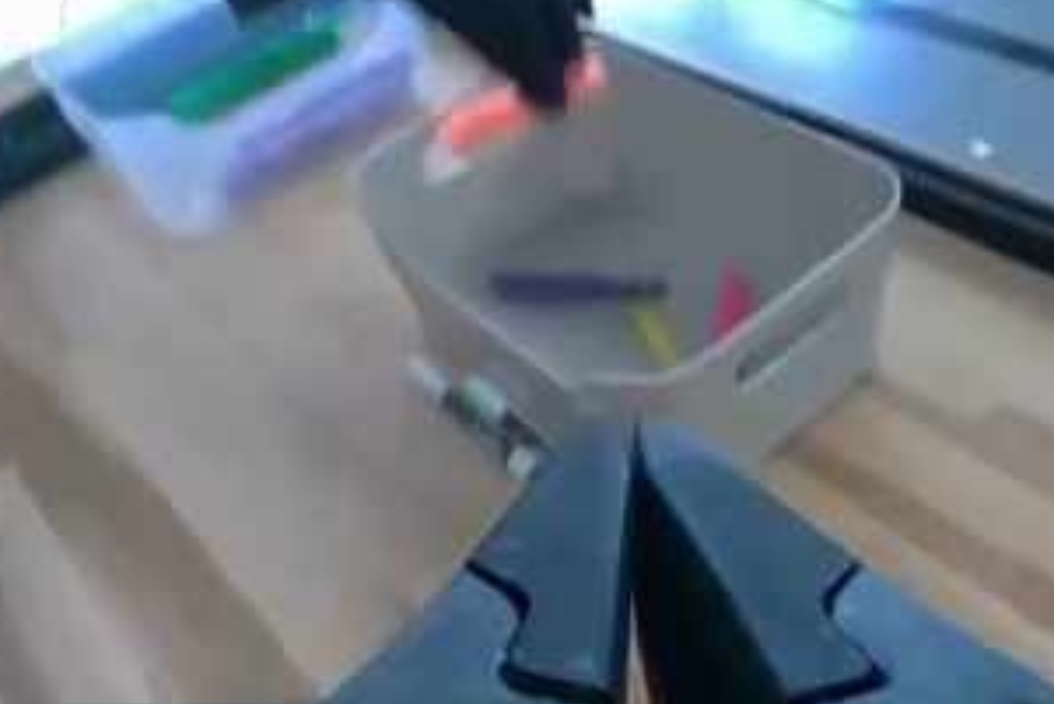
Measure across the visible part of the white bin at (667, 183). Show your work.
Actual size ≈ 21.8 cm
Edge pixels: (377, 151), (870, 360)
Size in the image = √((870 - 377)² + (360 - 151)²) = 535 px
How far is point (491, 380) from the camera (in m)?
0.467
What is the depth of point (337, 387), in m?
0.502
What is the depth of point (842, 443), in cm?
42.2
